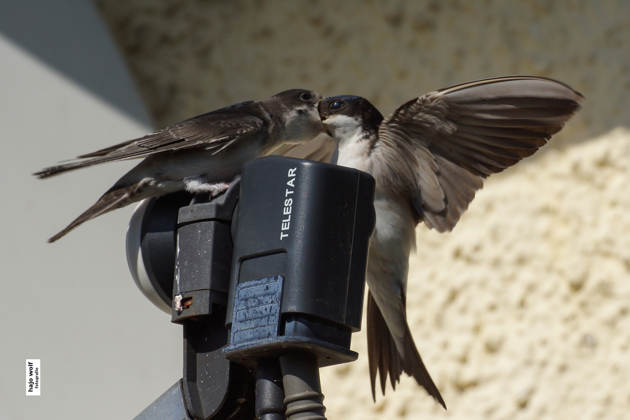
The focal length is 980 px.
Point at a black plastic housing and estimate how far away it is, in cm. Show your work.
Pixel: (301, 256)
Edges: (291, 349), (310, 161)
Size in pixels = sqrt((310 - 291)^2 + (349 - 161)^2) = 189 px
Real size: about 8.2 cm
Depth = focal length * real size / size in pixels = 980 * 8.2 / 189 = 42.5 cm
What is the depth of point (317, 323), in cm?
41.9
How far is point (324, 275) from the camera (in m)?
0.423
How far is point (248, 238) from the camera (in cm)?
43.4
